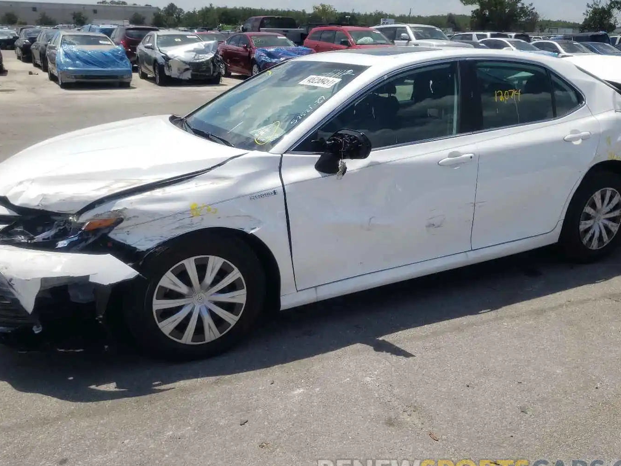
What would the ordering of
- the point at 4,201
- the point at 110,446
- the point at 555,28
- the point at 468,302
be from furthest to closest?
the point at 555,28, the point at 468,302, the point at 4,201, the point at 110,446

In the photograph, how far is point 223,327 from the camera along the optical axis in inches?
146

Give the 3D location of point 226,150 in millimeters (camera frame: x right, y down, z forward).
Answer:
(-500, -489, 3833)

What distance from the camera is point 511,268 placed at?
203 inches

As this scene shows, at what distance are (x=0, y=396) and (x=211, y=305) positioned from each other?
45.4 inches

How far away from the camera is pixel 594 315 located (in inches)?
169

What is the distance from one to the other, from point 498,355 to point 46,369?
101 inches

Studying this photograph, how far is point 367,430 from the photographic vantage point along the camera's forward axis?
10.1ft

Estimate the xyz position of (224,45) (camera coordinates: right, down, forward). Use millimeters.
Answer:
(-2950, -6430, 22083)

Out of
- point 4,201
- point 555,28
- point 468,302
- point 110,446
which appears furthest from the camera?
point 555,28

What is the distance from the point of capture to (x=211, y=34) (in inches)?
1088

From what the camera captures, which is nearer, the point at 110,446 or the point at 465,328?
the point at 110,446

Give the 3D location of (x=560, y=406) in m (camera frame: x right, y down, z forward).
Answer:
(1.27, 0.89, 3.27)

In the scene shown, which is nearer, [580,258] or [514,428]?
[514,428]

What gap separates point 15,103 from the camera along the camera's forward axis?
14839 millimetres

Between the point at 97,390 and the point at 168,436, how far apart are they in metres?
0.60

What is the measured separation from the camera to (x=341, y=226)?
388 centimetres

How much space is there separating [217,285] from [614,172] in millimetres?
3318

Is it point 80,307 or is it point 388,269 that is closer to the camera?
point 80,307

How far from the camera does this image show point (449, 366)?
3.64 meters

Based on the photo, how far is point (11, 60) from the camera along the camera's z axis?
29514 millimetres

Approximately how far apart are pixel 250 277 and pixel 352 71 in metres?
1.56

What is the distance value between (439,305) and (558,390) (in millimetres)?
1184
